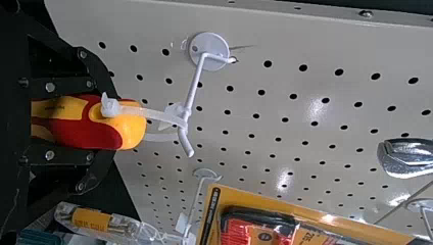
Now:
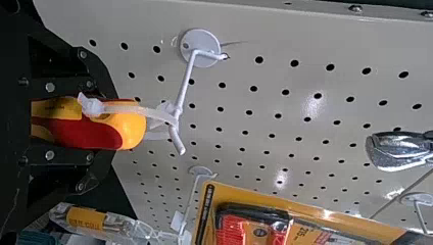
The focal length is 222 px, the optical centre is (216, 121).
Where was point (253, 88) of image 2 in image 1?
[261, 92]
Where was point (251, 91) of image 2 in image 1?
[259, 95]
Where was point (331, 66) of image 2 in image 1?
[340, 71]
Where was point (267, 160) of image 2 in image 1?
[272, 164]
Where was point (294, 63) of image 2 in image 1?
[303, 68]
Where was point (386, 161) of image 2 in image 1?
[399, 169]
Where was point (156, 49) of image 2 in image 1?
[165, 52]
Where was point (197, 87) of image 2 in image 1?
[205, 90]
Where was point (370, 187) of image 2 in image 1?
[376, 192]
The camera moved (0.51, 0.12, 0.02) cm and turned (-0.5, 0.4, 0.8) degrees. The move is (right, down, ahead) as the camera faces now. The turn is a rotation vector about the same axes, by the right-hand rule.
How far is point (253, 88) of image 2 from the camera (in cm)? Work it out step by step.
Match in image 1: (261, 92)
Lens distortion: small
Corrected for the turn = (261, 92) rotated by (0.5, -0.4, -0.8) degrees = (259, 89)
Disparity in x = 259 - 253 = 6 px, too small to triangulate
Depth ~ 20.6 cm
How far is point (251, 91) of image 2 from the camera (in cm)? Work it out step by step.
Match in image 1: (259, 95)
Lens distortion: small
Corrected for the turn = (259, 95) rotated by (0.5, -0.4, -0.8) degrees = (257, 92)
Disparity in x = 257 - 251 = 6 px, too small to triangulate
Depth ~ 20.4 cm
